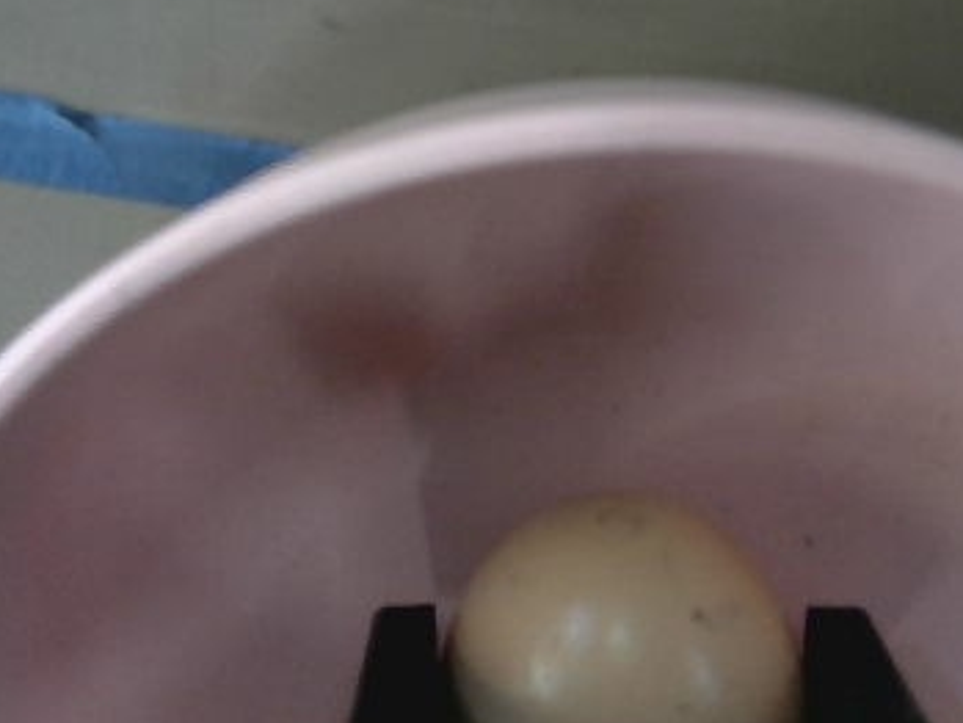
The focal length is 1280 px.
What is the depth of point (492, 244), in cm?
13.1
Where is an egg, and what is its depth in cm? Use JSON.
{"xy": [627, 663], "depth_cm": 12.7}
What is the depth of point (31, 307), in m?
0.151
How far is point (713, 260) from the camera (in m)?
0.132
